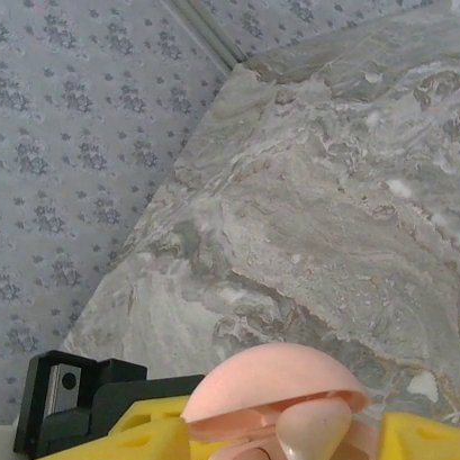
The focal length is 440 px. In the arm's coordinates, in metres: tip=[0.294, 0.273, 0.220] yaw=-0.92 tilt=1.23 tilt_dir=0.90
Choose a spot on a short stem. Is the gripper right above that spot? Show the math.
Short stem: at (312, 443)
Where the gripper would land: (284, 436)
Error right in the image: about 0.006 m
Error up in the image: about -0.002 m
Image right, in the arm's axes = (cos(yaw), sin(yaw)) = (cos(-0.92), sin(-0.92)) = (0.606, -0.796)
Image up, in the arm's axes = (-sin(yaw), cos(yaw)) = (0.796, 0.606)
Move = error right * image right + error up * image up = 0.006 * (0.606, -0.796) + (-0.002) * (0.796, 0.606) = (0.002, -0.006) m
Goal = tip + move = (0.294, 0.273) + (0.002, -0.006) = (0.296, 0.267) m
Length of the move = sqrt(0.002^2 + (-0.006)^2) = 0.006 m
Lined up (within 0.02 m)? 0.006 < 0.02, so yes
